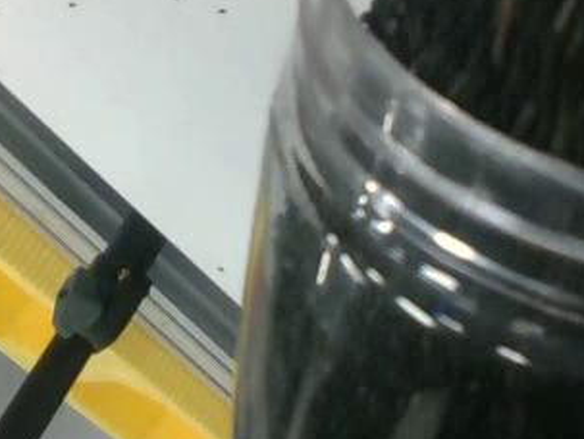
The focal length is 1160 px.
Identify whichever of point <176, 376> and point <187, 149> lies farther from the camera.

I'd go with point <176, 376>.

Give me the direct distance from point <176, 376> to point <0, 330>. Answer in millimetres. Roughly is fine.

Looks like 145 millimetres.

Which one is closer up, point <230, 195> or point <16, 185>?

Point <230, 195> sits closer.

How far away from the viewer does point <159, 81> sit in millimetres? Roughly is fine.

Estimated at 431 millimetres.

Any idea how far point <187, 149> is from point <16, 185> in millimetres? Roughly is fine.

It's about 237 millimetres.

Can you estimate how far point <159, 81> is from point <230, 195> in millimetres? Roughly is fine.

It comes to 63 millimetres.

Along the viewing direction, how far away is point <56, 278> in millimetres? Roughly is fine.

Depth: 710 millimetres.

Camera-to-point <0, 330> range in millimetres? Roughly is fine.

812 millimetres, roughly.

